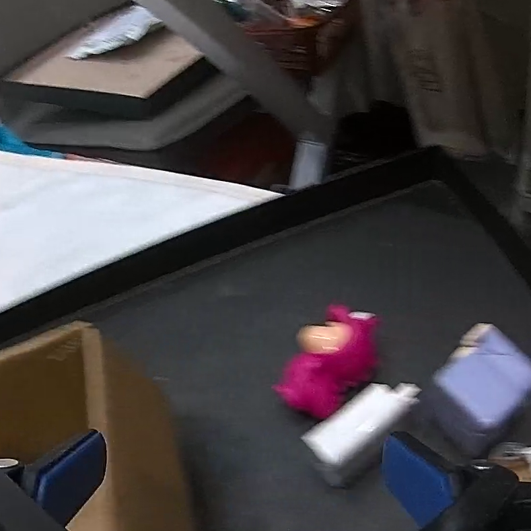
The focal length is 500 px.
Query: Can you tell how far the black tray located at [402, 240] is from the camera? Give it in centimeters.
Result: ~32.7 centimeters
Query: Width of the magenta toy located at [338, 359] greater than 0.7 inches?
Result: Yes
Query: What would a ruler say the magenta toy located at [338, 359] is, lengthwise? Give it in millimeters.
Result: ~59 millimeters
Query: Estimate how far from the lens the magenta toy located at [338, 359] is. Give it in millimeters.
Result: ~256 millimeters
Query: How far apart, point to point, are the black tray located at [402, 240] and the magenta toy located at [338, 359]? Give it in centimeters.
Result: ~11.7 centimeters
